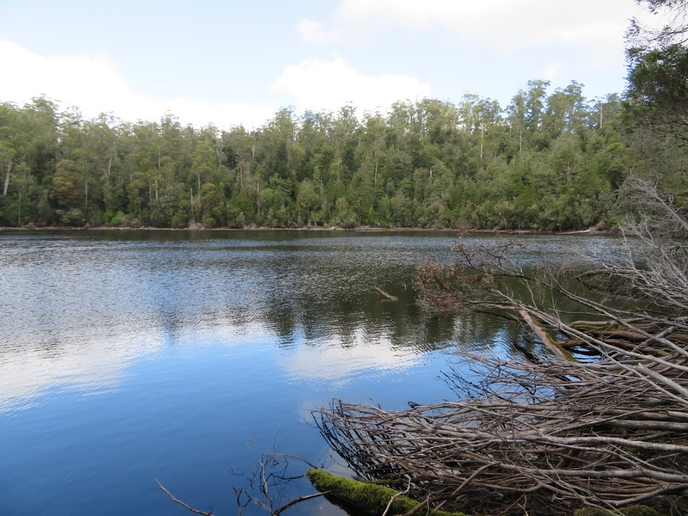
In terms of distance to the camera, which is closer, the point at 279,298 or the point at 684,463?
the point at 684,463

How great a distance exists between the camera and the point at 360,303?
20.5m

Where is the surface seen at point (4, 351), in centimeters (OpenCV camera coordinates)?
(-1119, 307, 1351)

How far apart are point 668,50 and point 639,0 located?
2012 mm

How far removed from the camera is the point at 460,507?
5254 millimetres

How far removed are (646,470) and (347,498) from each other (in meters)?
3.79

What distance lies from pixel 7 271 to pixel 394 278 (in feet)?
90.2

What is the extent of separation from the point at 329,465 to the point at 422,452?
2.40 m

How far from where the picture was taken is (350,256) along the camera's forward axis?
3909cm

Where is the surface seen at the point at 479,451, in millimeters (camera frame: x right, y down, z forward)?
(1804, 2574, 5461)

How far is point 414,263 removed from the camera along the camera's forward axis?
3347 cm

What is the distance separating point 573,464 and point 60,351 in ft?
48.6

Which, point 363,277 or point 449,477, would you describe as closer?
point 449,477

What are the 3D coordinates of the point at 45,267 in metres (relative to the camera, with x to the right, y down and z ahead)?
(-22.80, 0.74, 31.30)

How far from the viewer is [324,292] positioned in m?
23.2

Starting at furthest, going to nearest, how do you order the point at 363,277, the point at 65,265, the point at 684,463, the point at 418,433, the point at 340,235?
the point at 340,235, the point at 65,265, the point at 363,277, the point at 418,433, the point at 684,463

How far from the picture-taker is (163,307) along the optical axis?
65.4 ft

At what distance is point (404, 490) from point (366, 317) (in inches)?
478

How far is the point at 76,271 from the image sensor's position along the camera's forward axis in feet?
98.7

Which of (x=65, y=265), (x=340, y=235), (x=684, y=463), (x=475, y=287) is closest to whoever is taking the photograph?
(x=684, y=463)

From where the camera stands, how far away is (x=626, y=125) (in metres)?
15.0

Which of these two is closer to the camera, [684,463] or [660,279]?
[684,463]

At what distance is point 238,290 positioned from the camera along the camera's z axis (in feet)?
78.1
